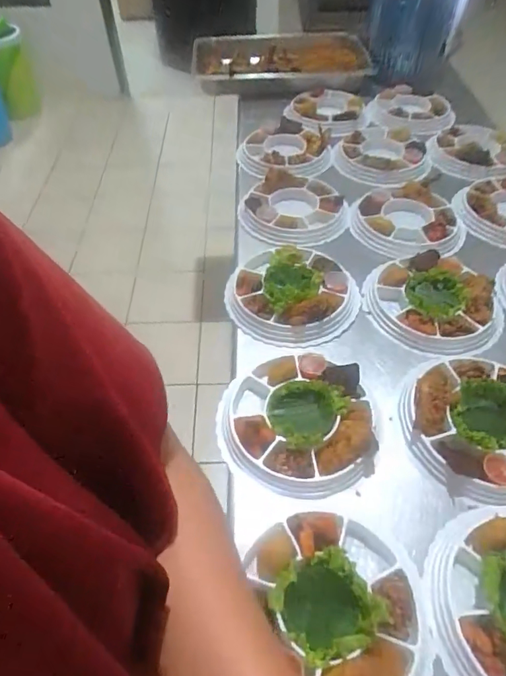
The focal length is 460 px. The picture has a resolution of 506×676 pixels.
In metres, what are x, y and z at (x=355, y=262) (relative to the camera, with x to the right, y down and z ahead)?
(0.199, -0.147, 0.885)

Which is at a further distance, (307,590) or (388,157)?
(388,157)

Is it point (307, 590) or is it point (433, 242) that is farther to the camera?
point (433, 242)

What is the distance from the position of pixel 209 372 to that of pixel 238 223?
1.063 metres

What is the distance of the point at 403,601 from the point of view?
0.476 m

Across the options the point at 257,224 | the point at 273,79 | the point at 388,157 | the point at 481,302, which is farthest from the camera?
the point at 273,79

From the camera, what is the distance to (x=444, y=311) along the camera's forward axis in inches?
29.22

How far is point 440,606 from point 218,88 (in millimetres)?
1433

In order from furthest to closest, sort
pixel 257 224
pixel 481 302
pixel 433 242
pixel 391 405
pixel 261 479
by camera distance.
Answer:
pixel 257 224 → pixel 433 242 → pixel 481 302 → pixel 391 405 → pixel 261 479

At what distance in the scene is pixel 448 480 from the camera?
0.581 meters

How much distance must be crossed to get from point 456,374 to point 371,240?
33.7 cm

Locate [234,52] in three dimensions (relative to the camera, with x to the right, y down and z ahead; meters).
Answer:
(-0.067, -1.059, 1.695)

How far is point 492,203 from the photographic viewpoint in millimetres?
934

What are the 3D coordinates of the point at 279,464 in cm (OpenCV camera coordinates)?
(3.4, 16.0, 58.0)

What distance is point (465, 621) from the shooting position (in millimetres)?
477

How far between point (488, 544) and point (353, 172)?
818 millimetres

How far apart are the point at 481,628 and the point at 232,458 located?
322mm

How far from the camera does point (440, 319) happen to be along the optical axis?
73.3 cm

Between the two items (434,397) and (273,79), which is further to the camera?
(273,79)

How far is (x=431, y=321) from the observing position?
28.70 inches

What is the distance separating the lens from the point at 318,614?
0.482 meters

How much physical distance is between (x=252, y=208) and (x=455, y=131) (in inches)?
21.49

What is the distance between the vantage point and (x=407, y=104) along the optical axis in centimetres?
123.8
